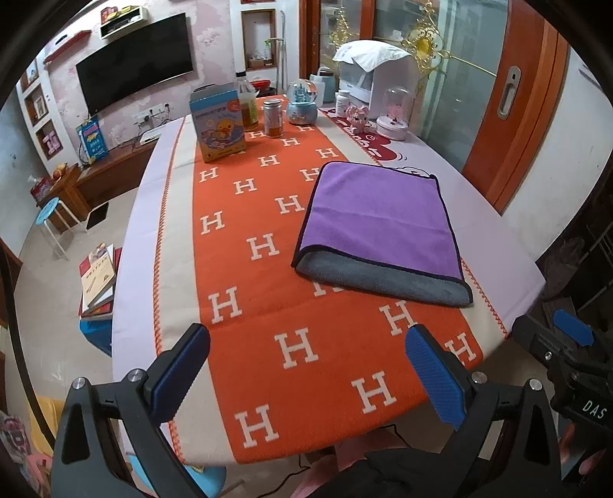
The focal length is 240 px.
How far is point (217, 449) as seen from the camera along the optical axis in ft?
0.670

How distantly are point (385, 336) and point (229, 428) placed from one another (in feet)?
0.778

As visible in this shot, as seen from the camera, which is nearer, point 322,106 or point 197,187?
point 197,187

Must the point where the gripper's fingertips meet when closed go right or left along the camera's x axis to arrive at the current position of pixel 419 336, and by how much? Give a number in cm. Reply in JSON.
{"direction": "right", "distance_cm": 5.4}

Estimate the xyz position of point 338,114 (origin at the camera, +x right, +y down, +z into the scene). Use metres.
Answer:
(0.119, -0.515, 0.717)

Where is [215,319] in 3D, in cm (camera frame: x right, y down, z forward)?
(-12.6, 8.4, 30.7)

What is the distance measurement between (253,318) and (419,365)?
0.252 metres

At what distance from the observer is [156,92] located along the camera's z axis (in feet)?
4.650

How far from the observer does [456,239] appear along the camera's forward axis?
39.2 cm

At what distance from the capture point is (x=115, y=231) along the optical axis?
143.8 cm

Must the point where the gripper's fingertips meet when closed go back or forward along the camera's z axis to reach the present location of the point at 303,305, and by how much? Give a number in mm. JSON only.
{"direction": "forward", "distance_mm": 193}

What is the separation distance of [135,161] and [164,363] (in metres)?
2.219

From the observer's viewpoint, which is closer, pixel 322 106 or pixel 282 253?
pixel 282 253

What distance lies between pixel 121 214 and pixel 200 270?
188.4 centimetres

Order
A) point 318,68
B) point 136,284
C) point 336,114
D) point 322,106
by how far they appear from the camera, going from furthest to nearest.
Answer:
point 318,68 → point 322,106 → point 336,114 → point 136,284

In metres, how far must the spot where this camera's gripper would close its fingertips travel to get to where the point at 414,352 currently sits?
0.063

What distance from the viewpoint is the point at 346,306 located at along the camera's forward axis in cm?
32.3

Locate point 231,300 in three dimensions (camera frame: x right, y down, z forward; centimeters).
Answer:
(-10.7, 5.9, 32.6)

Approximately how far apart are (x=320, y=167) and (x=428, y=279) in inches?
13.54

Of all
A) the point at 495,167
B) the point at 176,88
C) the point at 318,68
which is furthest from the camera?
the point at 176,88

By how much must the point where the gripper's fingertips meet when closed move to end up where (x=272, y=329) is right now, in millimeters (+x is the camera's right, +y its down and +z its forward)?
(-43, 58, 173)

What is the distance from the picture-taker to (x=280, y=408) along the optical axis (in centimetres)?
24.2

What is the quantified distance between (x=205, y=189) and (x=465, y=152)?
2.726 feet

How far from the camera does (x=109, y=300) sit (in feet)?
1.718

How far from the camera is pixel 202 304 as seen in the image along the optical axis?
32.1cm

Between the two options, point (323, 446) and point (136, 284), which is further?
point (136, 284)

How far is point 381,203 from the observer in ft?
1.447
